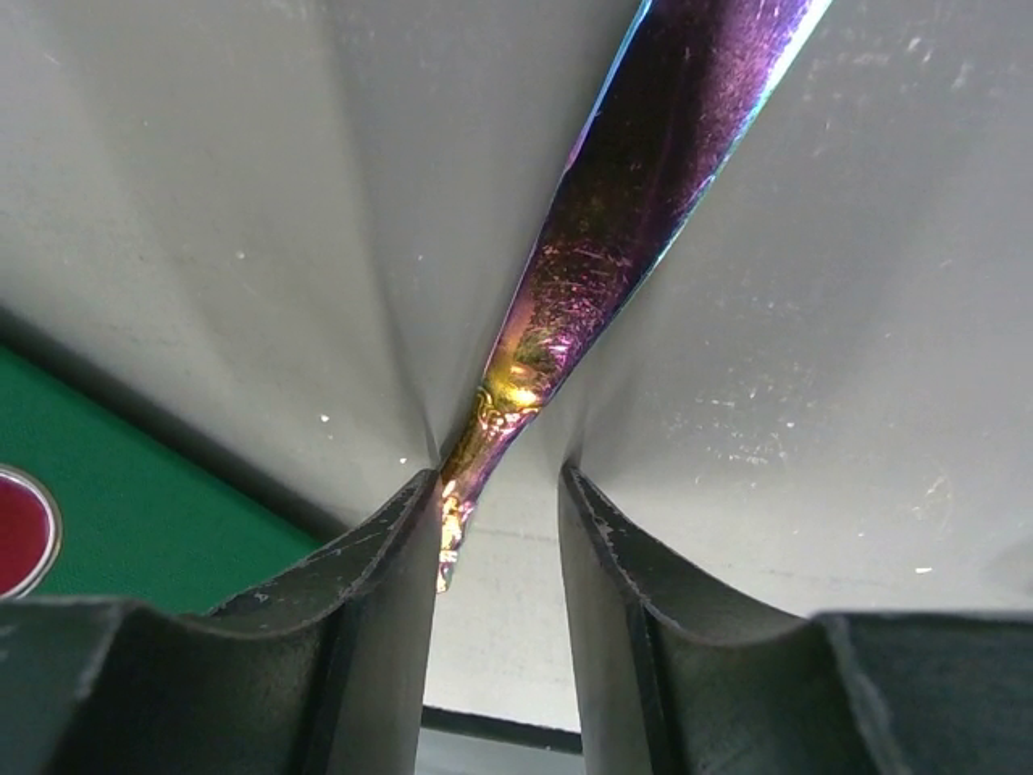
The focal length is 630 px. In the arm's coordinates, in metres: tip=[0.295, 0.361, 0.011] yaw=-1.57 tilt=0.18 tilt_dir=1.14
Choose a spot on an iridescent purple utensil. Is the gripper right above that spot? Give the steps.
Iridescent purple utensil: pixel (698, 65)
Going straight down, the gripper lands at: (501, 475)
Error right in the picture ≈ 0.025 m
Error up in the picture ≈ 0.094 m
Picture right, in the arm's axes = (cos(yaw), sin(yaw)) = (cos(-1.57), sin(-1.57)) = (0.001, -1.000)
Picture up, in the arm's axes = (-sin(yaw), cos(yaw)) = (1.000, 0.001)
Move = error right × picture right + error up × picture up = 0.025 × (0.001, -1.000) + 0.094 × (1.000, 0.001) = (0.094, -0.025) m
Target = tip + move = (0.295, 0.361) + (0.094, -0.025) = (0.389, 0.336) m
Distance to move = √(0.094² + (-0.025)²) = 0.097 m
Lined up (within 0.02 m)? 0.097 ≥ 0.02, so no
